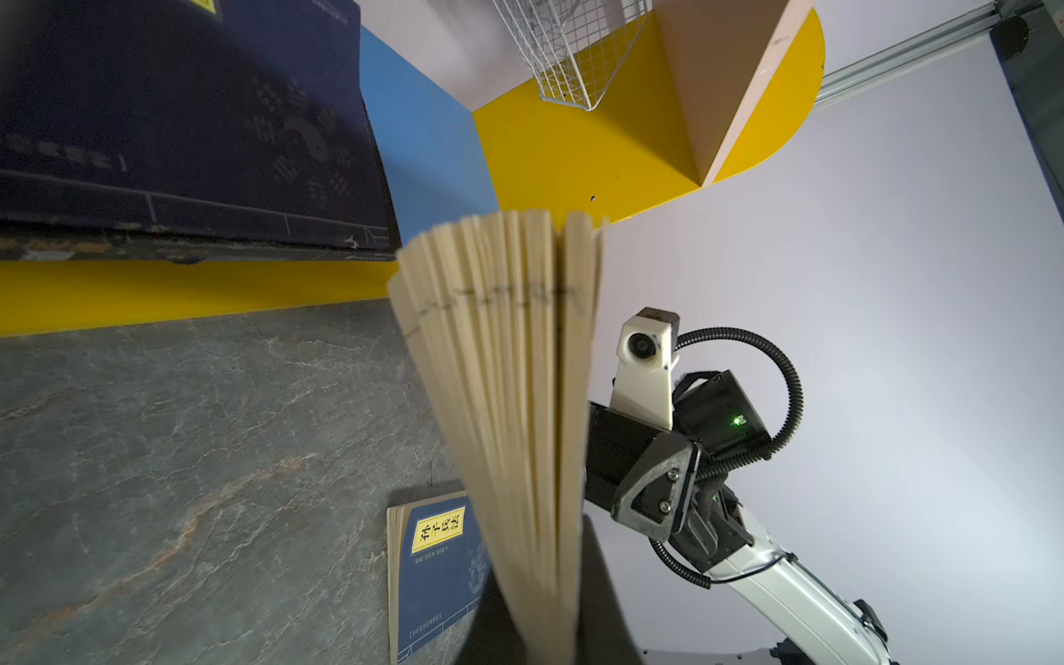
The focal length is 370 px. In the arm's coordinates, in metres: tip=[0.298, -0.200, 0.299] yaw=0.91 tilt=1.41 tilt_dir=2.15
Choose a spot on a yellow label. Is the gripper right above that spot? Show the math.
Yellow label: pixel (441, 527)
Where the gripper would land: (19, 627)
Gap right in the image ~ 0.279 m
Gap up in the image ~ 0.108 m
Image right, in the arm's axes = (cos(yaw), sin(yaw)) = (cos(0.91), sin(0.91)) = (0.614, 0.790)
Image up, in the arm's axes = (-sin(yaw), cos(yaw)) = (-0.790, 0.614)
Move = gap right * image right + gap up * image up = 0.279 * (0.614, 0.790) + 0.108 * (-0.790, 0.614) = (0.086, 0.287) m
New position = tip + move = (0.298, -0.200) + (0.086, 0.287) = (0.384, 0.087) m
Distance to move = sqrt(0.086**2 + 0.287**2) = 0.300 m
Lined up (within 0.02 m)? 0.300 >= 0.02, so no
